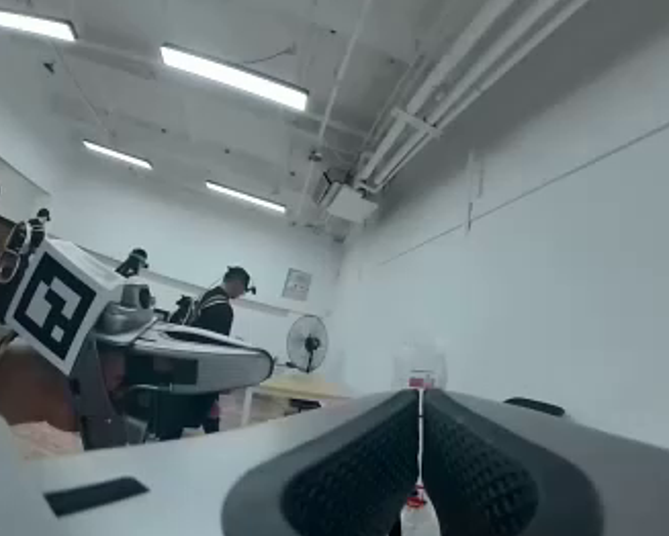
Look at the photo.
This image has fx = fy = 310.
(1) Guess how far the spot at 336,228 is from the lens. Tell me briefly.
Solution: Roughly 19.5 ft.
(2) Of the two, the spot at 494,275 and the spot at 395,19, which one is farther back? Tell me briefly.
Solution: The spot at 395,19.
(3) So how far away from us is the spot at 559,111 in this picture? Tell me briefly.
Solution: Roughly 3.9 ft.
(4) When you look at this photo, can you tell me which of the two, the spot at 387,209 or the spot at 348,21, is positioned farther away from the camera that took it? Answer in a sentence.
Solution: The more distant is the spot at 387,209.
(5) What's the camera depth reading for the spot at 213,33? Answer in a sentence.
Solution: The spot at 213,33 sits about 8.7 ft away.
